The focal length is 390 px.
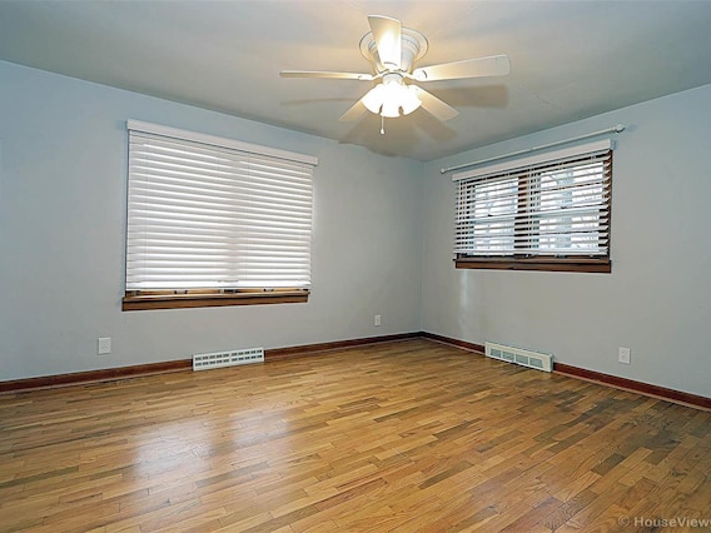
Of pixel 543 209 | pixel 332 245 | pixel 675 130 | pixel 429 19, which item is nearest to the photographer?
pixel 429 19

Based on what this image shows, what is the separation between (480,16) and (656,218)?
2.20 meters

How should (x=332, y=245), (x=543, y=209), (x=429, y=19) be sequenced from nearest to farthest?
1. (x=429, y=19)
2. (x=543, y=209)
3. (x=332, y=245)

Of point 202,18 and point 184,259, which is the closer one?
point 202,18

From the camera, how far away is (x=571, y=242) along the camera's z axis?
3571 mm

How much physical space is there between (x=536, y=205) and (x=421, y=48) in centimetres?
219

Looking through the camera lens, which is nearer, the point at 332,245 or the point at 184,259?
the point at 184,259

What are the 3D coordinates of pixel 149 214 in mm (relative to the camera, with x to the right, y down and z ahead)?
(-1771, -448, 3401)

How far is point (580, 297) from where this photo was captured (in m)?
3.52

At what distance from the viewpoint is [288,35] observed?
2.36m

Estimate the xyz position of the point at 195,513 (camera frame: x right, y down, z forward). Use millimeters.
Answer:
(-653, 1015, 1612)

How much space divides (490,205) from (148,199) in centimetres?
346

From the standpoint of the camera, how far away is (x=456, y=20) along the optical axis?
2137mm

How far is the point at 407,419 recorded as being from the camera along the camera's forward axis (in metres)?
2.57

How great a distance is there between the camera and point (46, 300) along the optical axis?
3.05 metres

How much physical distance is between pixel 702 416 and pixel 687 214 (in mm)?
1468

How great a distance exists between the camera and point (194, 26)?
233cm

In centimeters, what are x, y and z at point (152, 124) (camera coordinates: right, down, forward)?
(-173, -121, 337)

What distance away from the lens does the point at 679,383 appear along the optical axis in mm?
2904

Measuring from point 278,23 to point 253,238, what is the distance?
209 centimetres

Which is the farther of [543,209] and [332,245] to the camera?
[332,245]

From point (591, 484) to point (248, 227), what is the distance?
335 cm

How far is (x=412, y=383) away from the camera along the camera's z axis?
3.33m
